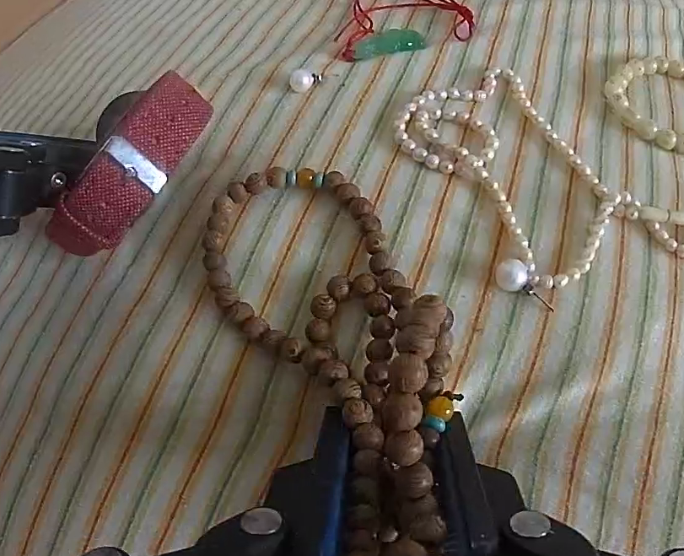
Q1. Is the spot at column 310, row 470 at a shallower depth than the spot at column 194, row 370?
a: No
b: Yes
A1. b

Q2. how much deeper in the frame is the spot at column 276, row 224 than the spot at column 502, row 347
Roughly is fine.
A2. 1in

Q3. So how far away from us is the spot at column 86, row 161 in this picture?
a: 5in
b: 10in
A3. a

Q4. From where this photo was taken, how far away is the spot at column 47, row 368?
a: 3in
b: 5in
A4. b

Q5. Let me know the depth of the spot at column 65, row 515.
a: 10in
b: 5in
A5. b

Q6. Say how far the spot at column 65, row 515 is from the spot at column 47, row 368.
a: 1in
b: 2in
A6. b

